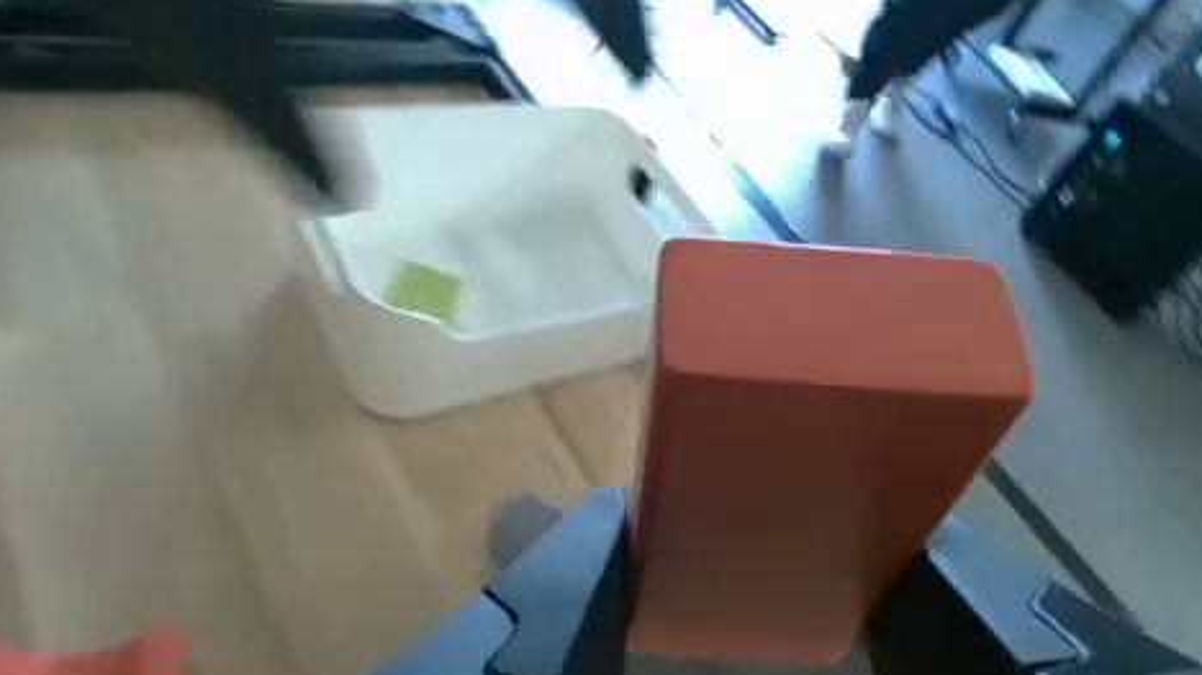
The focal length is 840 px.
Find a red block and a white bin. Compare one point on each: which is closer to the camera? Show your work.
Red block: at (825, 437), depth ≈ 7.5 cm
White bin: at (491, 286), depth ≈ 47.7 cm
Compare the depths: 7.5 < 47.7
Closer: red block
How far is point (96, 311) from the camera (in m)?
0.383
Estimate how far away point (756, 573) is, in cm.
9.4
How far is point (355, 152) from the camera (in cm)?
43.1
